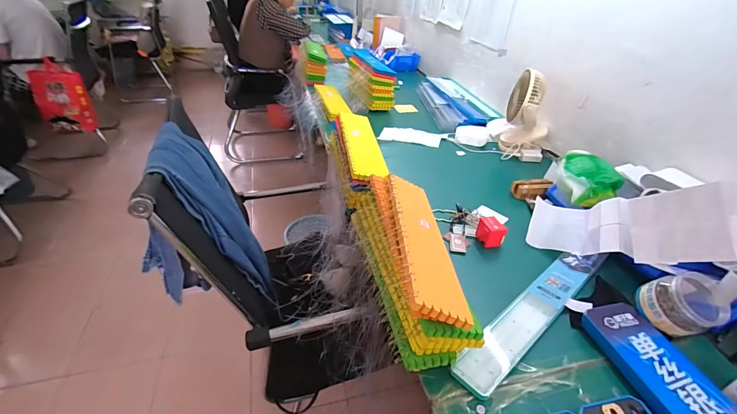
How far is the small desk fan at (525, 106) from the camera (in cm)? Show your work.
Endpoints: (535, 69), (514, 154)
Actual span ≈ 24.3 cm
Apparent span = √((535 − 514)² + (154 − 69)²) = 88 px
Focal length ≈ 360 px
Distance = focal length × actual span ÷ apparent span = 360 × 24.3 ÷ 88 = 99.4 cm
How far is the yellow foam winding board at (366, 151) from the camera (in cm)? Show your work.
Endpoints: (349, 112), (366, 181)
Actual span ≈ 16.9 cm
Apparent span = √((366 − 349)² + (181 − 112)²) = 71 px
Distance = focal length × actual span ÷ apparent span = 360 × 16.9 ÷ 71 = 85.7 cm
